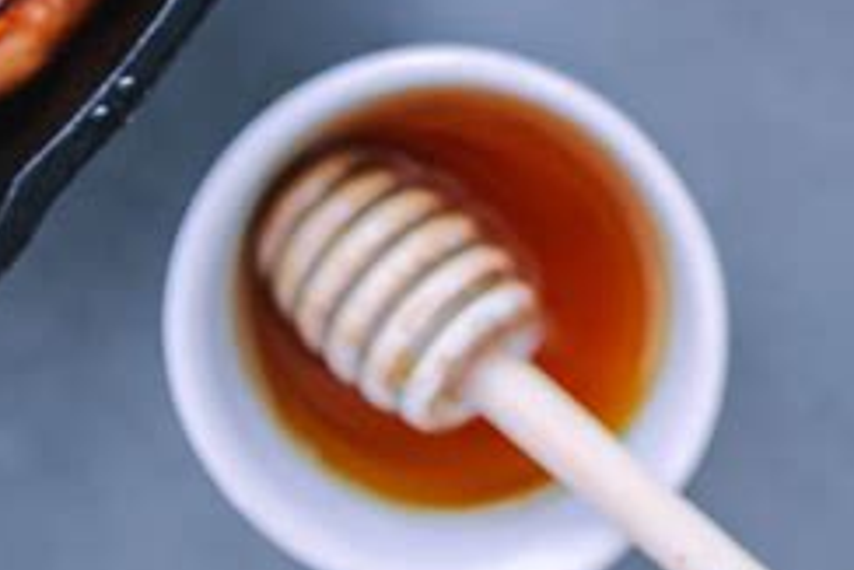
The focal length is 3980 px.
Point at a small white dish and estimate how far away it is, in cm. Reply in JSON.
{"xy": [351, 512], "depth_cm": 53.1}
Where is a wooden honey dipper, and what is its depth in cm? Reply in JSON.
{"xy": [477, 358], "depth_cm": 50.8}
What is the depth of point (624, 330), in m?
0.546
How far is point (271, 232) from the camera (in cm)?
52.5
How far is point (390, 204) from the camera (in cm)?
51.9
